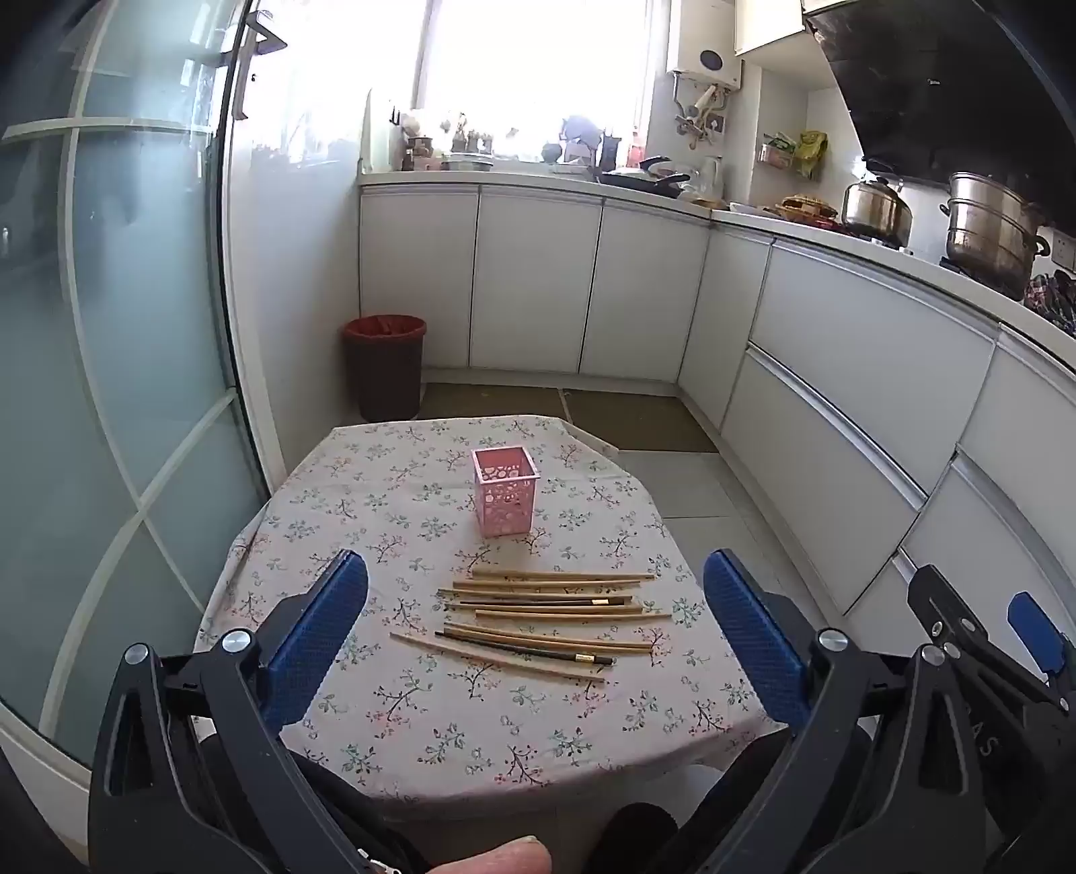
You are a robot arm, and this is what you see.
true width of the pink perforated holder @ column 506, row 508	7.7 cm
